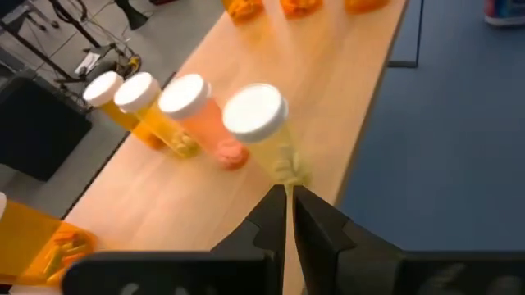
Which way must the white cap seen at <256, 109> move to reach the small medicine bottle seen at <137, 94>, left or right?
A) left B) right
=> A
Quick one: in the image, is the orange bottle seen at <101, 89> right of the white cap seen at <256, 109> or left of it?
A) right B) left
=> B
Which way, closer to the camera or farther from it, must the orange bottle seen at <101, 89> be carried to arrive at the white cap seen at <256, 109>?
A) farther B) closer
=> B
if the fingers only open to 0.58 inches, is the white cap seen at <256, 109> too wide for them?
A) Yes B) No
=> A
